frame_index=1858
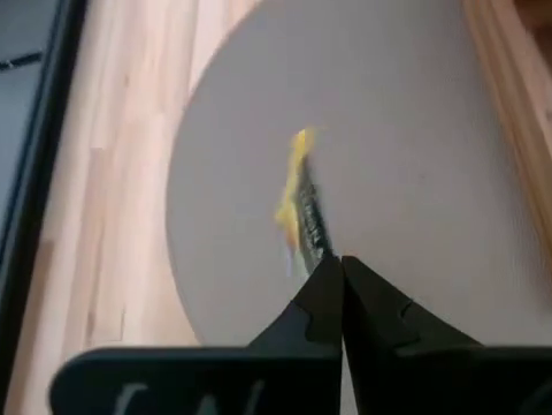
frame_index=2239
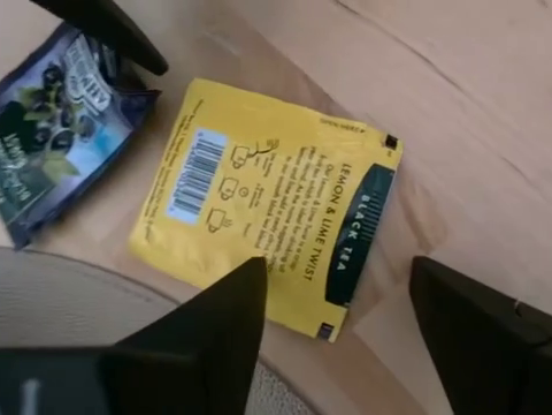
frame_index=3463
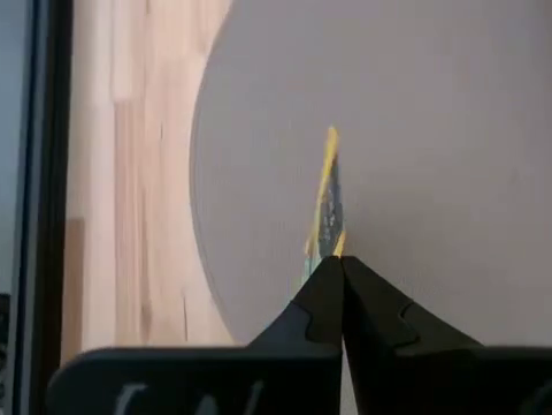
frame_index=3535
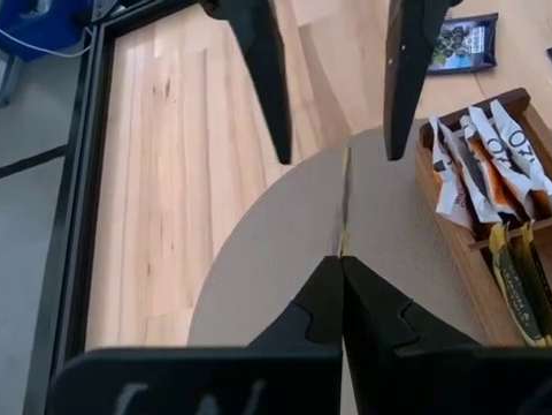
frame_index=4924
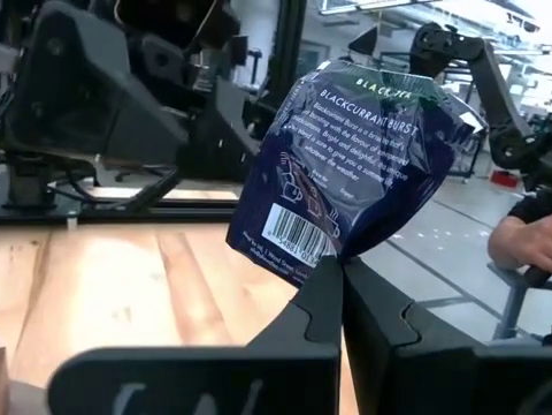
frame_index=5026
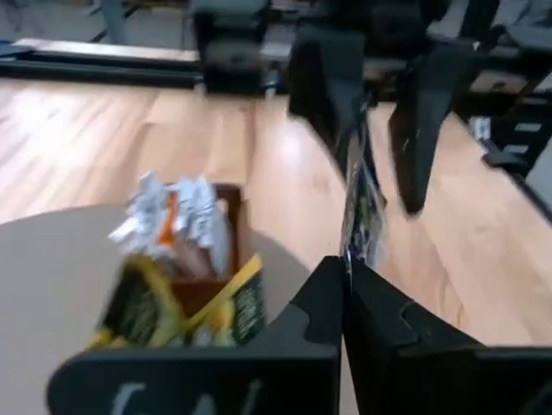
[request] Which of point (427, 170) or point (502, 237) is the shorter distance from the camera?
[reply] point (427, 170)
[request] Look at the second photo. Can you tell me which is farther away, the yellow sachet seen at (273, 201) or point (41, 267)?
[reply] point (41, 267)
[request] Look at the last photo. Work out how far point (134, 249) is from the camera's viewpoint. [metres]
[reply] 0.226 metres
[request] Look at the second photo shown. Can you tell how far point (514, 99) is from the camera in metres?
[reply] 0.101 metres
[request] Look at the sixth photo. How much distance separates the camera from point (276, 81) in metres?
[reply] 0.582 metres
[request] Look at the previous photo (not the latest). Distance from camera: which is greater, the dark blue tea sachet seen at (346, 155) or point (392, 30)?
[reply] point (392, 30)
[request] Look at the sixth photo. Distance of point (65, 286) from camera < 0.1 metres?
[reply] no
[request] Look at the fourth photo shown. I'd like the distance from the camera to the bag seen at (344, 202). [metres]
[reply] 0.300 metres
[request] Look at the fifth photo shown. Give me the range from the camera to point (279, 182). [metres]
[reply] 0.117 metres
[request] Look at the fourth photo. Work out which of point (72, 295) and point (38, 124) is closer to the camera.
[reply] point (72, 295)
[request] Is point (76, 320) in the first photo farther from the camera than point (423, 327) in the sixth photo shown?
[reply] yes
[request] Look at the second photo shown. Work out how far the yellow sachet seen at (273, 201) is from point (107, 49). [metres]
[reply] 0.077 metres
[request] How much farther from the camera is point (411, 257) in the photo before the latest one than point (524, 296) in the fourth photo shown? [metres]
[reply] 2.740 metres
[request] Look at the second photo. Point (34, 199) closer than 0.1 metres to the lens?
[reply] no
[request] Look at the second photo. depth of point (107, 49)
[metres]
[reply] 0.129 metres
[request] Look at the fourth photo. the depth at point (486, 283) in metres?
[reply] 0.184 metres
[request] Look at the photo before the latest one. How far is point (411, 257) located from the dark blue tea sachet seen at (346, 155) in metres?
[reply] 3.024 metres
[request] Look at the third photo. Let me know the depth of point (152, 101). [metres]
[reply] 0.244 metres
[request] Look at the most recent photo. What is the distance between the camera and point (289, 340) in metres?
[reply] 0.060 metres
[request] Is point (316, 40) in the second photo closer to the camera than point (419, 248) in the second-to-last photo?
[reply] yes
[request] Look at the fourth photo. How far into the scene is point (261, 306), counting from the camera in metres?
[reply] 0.289 metres
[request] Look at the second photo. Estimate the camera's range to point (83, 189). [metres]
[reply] 0.130 metres
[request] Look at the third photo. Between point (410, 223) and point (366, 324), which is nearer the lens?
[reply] point (366, 324)
